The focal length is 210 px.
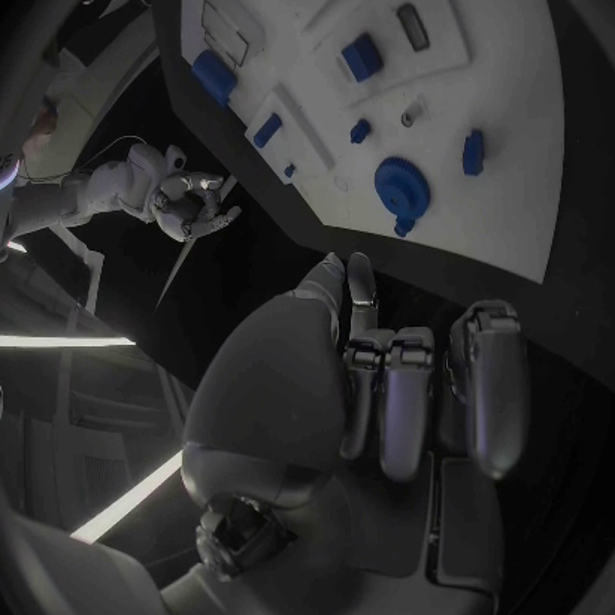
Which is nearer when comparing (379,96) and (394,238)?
(379,96)

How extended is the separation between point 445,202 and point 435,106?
0.255 ft

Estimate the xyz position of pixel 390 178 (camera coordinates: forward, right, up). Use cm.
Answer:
(16.7, 7.7, 9.9)

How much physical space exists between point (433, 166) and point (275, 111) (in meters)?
0.182

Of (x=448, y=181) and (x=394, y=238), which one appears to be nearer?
(x=448, y=181)

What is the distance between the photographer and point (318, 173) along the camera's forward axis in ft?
0.821

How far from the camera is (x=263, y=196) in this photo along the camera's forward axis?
55.9cm

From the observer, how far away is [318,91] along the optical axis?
15.4 centimetres

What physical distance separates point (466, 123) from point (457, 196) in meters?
0.061

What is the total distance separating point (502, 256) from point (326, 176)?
0.237 m

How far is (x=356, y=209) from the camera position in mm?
284

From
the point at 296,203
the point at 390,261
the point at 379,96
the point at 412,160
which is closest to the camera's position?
the point at 379,96

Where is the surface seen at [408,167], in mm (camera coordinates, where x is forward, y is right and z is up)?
(149, 87, 101)

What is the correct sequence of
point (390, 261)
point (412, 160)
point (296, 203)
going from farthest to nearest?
point (296, 203) > point (390, 261) > point (412, 160)

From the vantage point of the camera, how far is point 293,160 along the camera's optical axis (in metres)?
0.263

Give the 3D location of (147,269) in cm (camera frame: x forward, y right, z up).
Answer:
(100.3, -96.4, 18.3)

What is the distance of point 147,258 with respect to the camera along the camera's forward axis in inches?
39.03

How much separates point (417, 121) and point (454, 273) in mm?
167

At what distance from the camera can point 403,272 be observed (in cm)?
31.9

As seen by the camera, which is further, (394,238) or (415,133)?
(394,238)

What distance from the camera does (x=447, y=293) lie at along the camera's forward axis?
25.4 centimetres

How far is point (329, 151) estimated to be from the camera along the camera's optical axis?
0.719 feet

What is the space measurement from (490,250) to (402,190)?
0.101 meters
